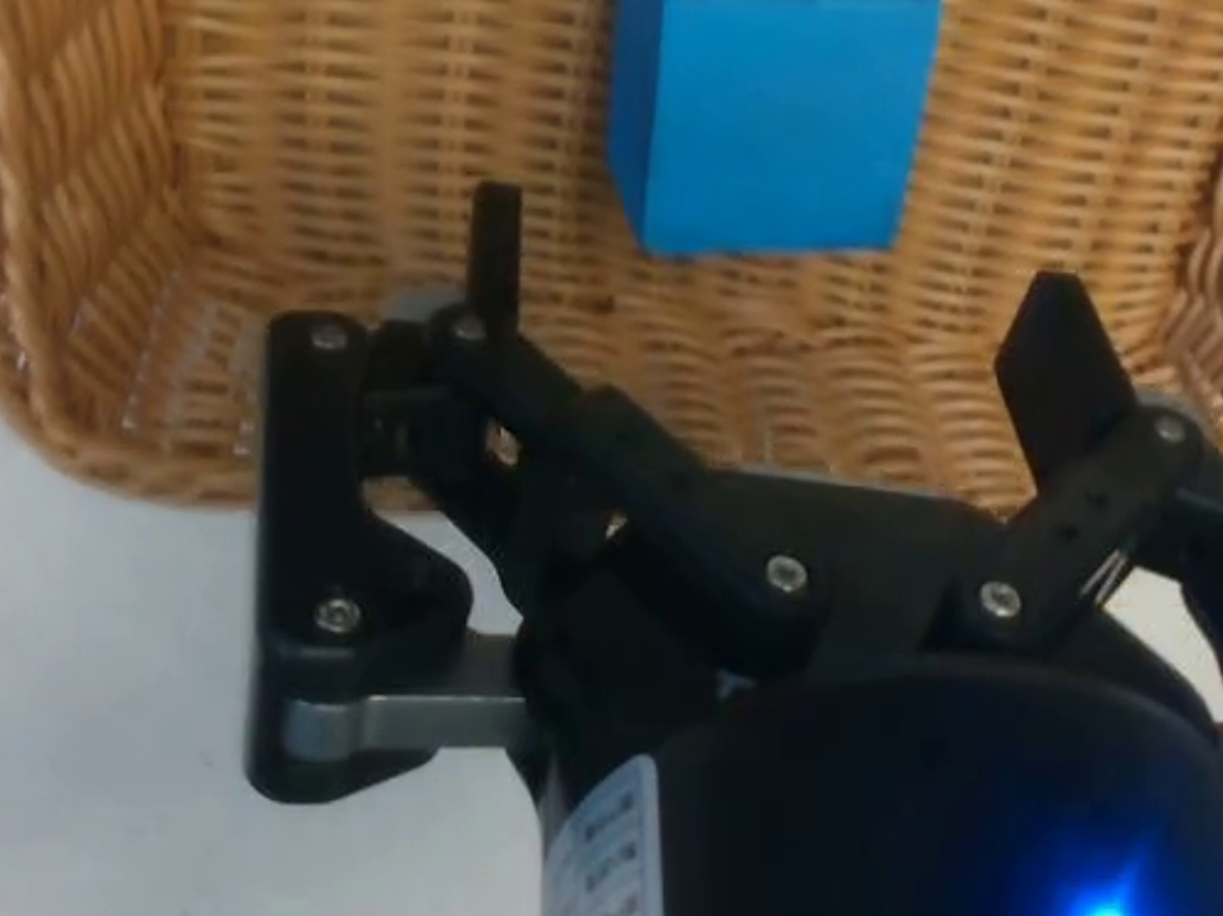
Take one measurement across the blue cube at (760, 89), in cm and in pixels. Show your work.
Real size: about 6.3 cm
Edges: (612, 87), (924, 92)
Size in the image = sqrt((924 - 612)^2 + (92 - 87)^2) = 312 px
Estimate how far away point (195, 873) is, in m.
0.458
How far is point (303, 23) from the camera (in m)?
0.302
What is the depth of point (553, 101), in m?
0.316
